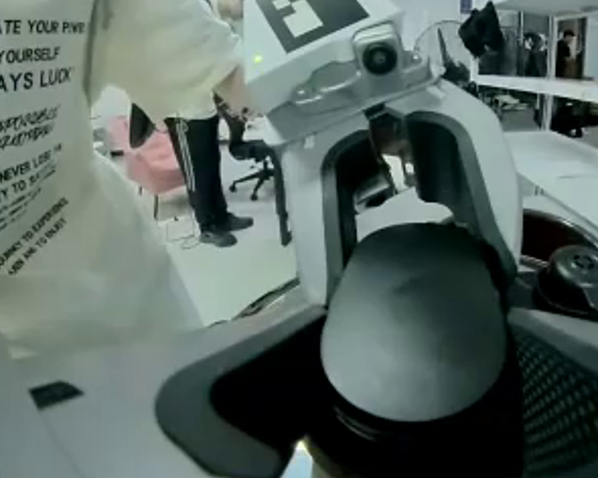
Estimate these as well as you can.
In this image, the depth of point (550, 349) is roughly 5.6 cm.
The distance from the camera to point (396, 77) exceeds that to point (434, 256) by 4.3 cm.
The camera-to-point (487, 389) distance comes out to 6.3 cm.
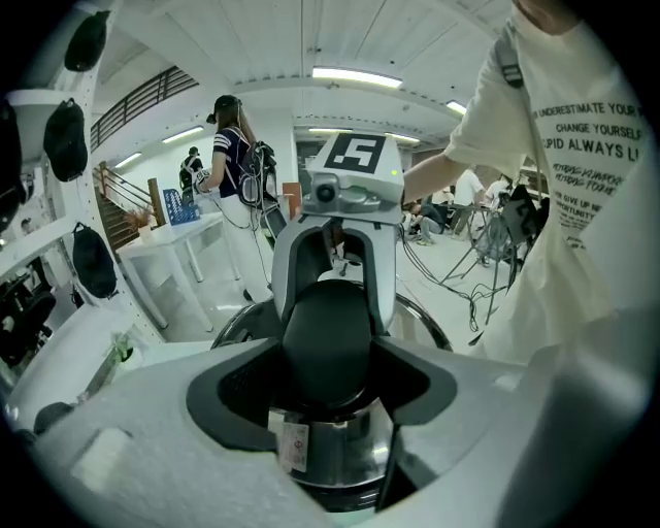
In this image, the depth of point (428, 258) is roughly 208.6 cm.
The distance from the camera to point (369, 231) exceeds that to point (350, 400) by 6.4 cm.
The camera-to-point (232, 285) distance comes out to 156.3 cm.
